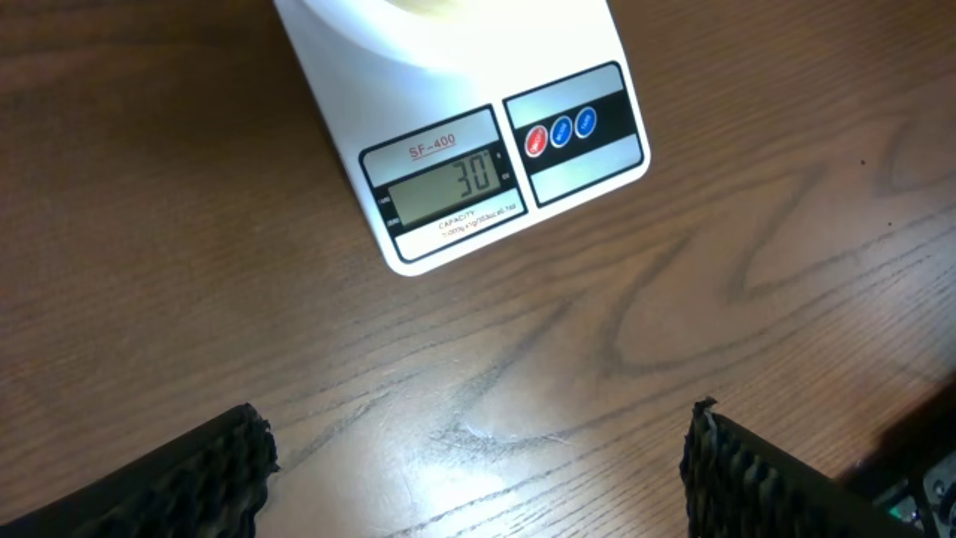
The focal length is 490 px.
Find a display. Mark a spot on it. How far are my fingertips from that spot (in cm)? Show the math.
Where the fingertips would meet: pixel (477, 441), depth ≈ 9.5 cm
Display: pixel (459, 181), depth ≈ 22.9 cm
Ahead = object depth - fingertip depth = 22.9 - 9.5 = 13.4 cm
Right of the fingertips ≈ -1.0 cm
Down from the fingertips ≈ -7.5 cm
Straight-line distance = √(ahead² + right² + down²) = √(13.4² + (-1.0)² + (-7.5)²) = 15.4 cm
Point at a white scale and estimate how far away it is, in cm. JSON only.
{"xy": [480, 106], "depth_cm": 22.7}
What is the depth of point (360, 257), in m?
0.236
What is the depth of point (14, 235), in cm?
19.9
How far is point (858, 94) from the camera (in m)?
0.318
